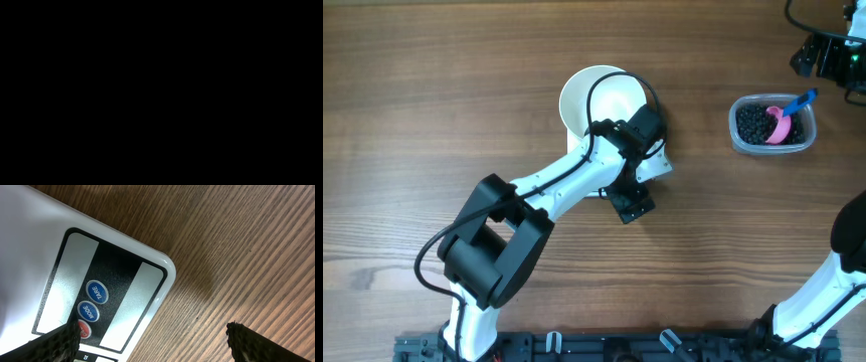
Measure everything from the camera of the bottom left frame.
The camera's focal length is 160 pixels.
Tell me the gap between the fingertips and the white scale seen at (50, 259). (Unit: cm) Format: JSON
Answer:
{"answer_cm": 6.9}
